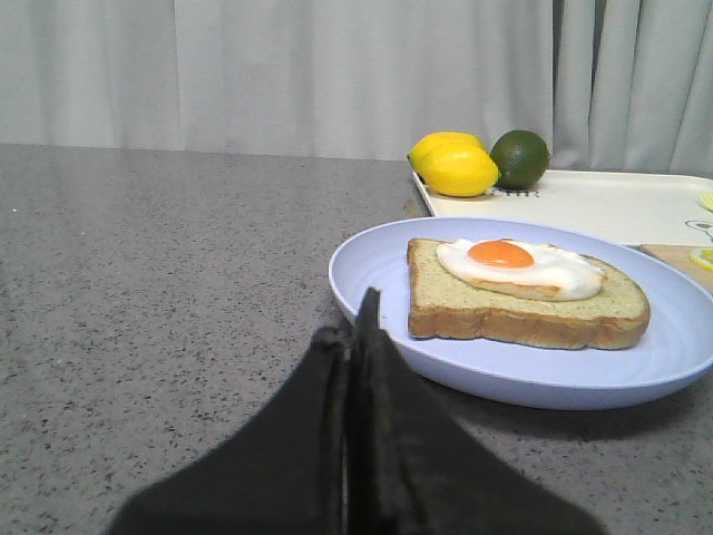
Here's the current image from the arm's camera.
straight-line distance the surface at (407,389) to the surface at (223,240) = 0.390 m.
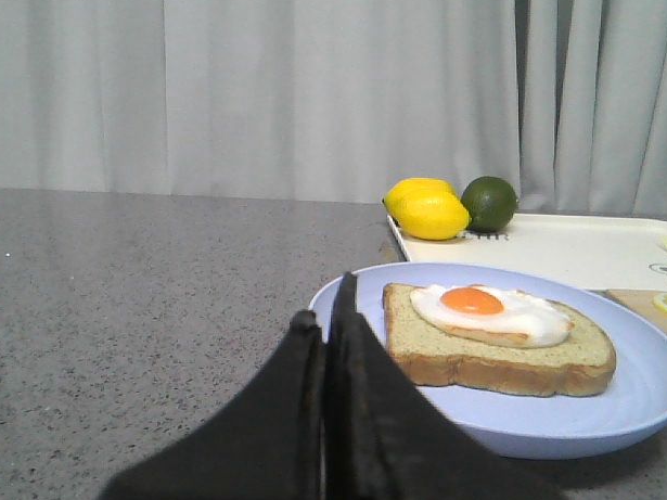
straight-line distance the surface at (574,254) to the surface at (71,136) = 0.670 m.
